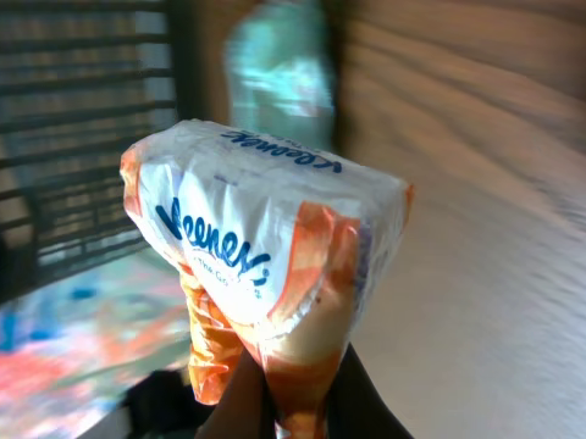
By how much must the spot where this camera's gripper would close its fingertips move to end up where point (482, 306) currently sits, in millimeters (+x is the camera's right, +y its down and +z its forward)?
(78, 1, 65)

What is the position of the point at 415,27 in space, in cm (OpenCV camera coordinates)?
(4.9, -7.7, 15.8)

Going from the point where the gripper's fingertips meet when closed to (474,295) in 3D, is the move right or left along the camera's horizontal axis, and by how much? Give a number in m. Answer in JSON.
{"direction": "right", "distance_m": 0.076}

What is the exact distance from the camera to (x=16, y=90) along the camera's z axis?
37.4 cm

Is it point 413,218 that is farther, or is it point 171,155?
point 413,218

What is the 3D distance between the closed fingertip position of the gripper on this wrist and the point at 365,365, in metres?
0.190

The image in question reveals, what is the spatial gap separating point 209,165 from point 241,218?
1.6 cm

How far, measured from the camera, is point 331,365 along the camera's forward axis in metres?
0.073

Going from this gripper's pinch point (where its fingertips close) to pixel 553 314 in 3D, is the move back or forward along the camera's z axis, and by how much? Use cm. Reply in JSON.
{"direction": "forward", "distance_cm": 3.8}

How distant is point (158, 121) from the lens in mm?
459

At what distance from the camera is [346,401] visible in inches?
2.46

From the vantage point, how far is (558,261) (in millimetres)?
127

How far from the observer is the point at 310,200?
0.066 metres

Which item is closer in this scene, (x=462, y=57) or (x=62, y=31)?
(x=462, y=57)

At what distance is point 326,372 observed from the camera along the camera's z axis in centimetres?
7.0

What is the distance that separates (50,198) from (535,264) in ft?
1.506

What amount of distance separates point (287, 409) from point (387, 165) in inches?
5.64

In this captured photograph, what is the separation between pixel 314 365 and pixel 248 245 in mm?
24

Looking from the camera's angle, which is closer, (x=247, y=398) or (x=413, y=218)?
(x=247, y=398)

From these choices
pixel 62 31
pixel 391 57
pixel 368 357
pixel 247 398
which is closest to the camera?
pixel 247 398

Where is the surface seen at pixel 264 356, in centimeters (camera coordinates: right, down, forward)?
(-0.5, 2.6, 7.4)

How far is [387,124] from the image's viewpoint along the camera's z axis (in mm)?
187

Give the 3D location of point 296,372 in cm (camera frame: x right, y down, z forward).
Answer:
(0.1, 2.7, 6.9)

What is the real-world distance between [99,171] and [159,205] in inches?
16.28

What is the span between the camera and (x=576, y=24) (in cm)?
10.7

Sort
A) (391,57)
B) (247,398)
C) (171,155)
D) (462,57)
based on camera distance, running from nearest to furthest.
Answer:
(247,398) → (171,155) → (462,57) → (391,57)

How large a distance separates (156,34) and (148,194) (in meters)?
0.399
